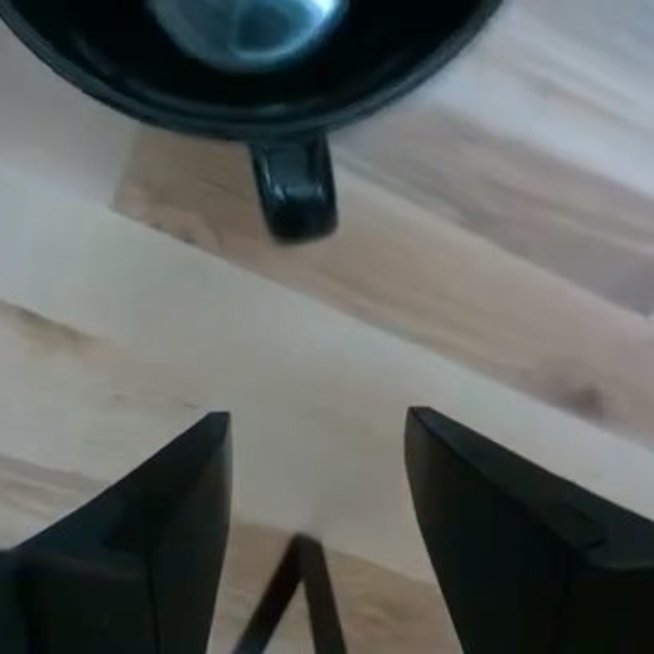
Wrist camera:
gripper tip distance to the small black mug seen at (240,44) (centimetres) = 13.4
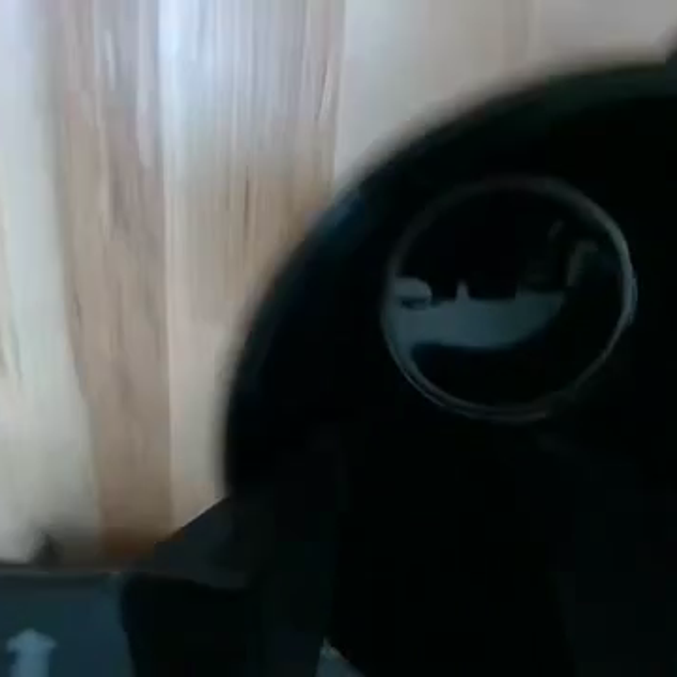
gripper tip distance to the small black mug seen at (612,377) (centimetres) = 7.0
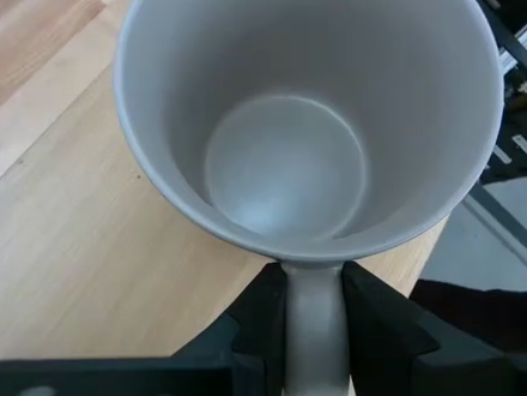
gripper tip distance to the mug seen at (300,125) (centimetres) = 6.1
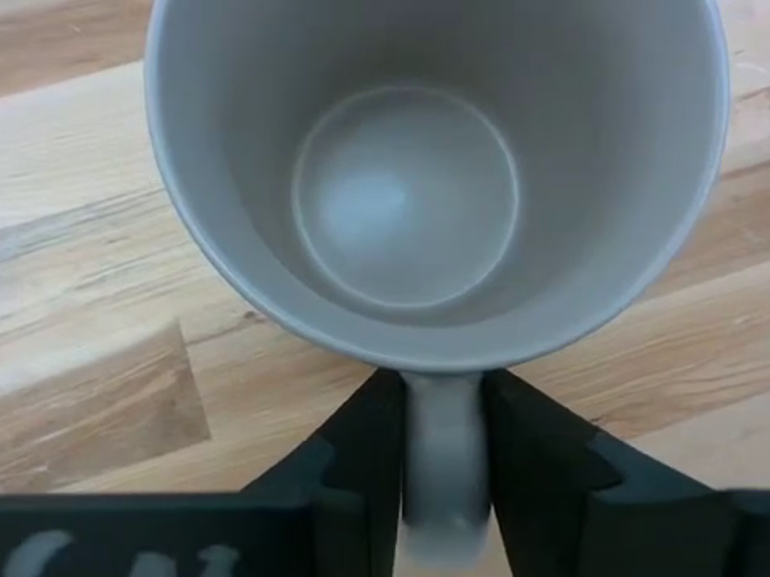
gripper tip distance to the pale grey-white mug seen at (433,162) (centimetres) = 6.6
